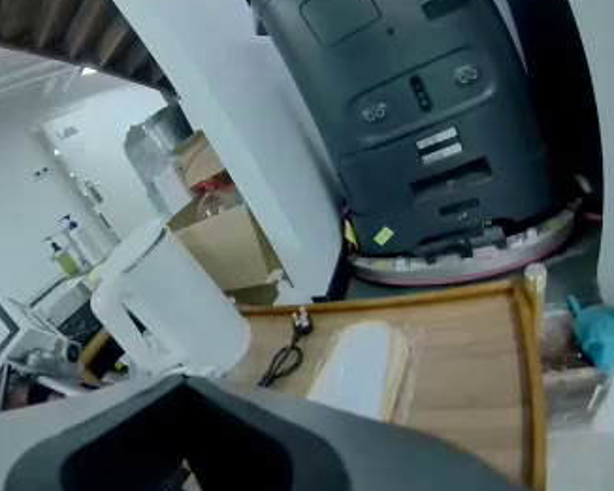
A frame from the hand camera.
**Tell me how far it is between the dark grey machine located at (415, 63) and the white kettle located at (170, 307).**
About 0.736 m

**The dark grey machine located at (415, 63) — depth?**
About 0.629 m

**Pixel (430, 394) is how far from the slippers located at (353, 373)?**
About 0.089 m

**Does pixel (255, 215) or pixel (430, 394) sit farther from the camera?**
Pixel (255, 215)

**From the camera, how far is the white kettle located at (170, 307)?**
About 0.377 m

